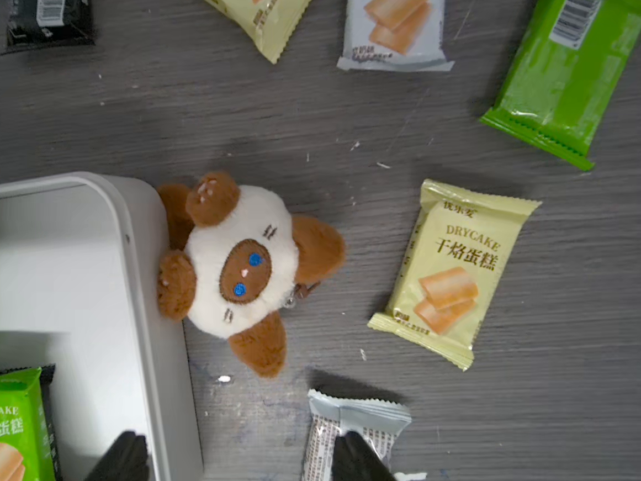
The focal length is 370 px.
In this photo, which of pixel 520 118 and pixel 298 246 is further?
pixel 520 118

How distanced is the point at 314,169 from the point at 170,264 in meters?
0.090

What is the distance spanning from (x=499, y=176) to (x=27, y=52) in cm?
27.1

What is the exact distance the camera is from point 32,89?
0.190 metres

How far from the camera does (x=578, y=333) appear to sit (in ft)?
0.735

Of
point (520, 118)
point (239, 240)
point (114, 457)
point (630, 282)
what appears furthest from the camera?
point (630, 282)

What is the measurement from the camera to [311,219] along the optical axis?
0.590ft

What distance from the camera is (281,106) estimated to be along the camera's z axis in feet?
0.660

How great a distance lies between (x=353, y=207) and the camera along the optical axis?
210mm

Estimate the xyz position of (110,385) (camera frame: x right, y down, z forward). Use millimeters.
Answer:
(-127, 82, 206)

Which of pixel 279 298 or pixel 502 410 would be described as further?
pixel 502 410

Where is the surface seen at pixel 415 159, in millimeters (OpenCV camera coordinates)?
(48, -40, 209)

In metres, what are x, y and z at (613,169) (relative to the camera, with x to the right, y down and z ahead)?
(0.143, -0.033, 0.216)

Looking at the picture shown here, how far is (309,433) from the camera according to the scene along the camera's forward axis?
22.1 centimetres

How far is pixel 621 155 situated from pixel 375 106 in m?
0.122

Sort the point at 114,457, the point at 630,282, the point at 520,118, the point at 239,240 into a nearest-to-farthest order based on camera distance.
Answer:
the point at 114,457 → the point at 239,240 → the point at 520,118 → the point at 630,282

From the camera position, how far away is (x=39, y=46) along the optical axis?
7.05 inches

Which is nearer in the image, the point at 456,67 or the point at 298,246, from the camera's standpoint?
the point at 298,246

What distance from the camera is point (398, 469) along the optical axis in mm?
226

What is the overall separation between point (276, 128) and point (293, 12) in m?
0.054

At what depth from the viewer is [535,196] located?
0.707 ft

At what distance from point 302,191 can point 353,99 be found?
5.2 centimetres

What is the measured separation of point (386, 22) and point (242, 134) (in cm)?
8.6
